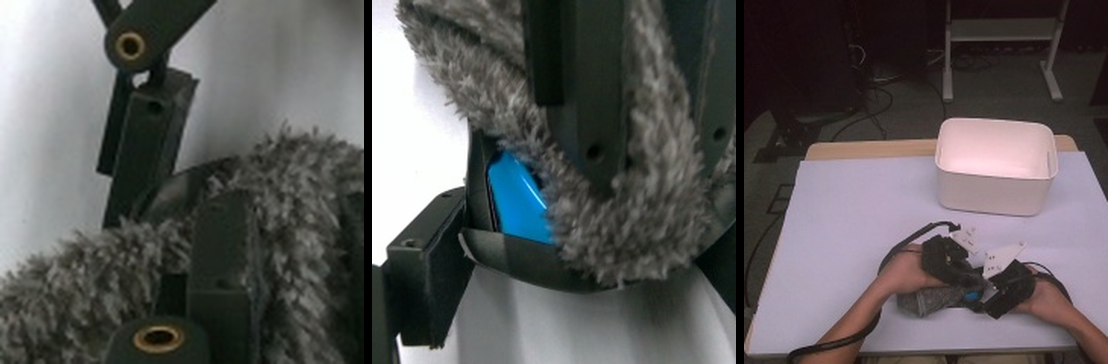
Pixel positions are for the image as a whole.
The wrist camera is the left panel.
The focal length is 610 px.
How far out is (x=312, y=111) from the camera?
0.525 feet

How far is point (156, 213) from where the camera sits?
99 mm

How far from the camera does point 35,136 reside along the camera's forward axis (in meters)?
0.155

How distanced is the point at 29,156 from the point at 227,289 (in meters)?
0.095

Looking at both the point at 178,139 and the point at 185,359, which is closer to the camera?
the point at 185,359

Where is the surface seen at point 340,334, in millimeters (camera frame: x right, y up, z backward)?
(20, -20, -77)

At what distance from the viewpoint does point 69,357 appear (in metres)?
0.088

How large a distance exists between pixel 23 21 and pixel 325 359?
12.6 centimetres

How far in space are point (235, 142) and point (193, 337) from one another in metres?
0.095

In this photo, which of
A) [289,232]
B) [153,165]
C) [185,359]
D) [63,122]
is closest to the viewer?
[185,359]

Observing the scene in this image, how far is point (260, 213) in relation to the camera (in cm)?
8.8

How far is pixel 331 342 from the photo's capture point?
76mm

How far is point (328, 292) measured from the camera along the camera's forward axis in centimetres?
8.0

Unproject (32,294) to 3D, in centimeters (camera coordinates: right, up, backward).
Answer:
(-2.2, -1.7, -9.2)

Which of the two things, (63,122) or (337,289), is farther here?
(63,122)

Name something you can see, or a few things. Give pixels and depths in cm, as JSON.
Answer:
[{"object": "grey fuzzy sock", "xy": [63, 328], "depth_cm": 8.9}]

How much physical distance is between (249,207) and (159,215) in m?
0.017

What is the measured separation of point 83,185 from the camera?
0.497 feet
